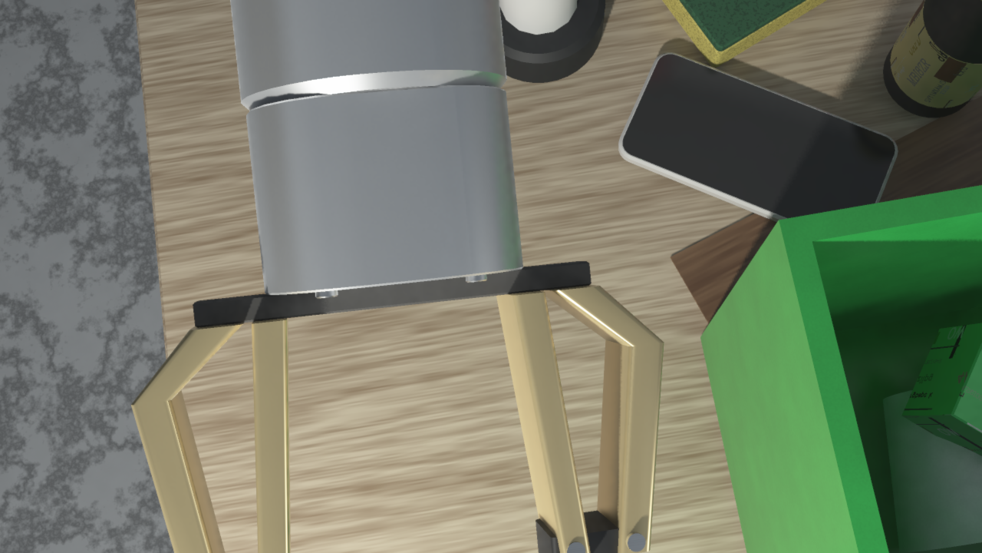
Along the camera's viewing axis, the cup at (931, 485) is 55.1 centimeters out.
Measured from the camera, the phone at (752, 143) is 65.2 centimeters away.
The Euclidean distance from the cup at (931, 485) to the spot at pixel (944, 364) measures 5.9 centimeters.
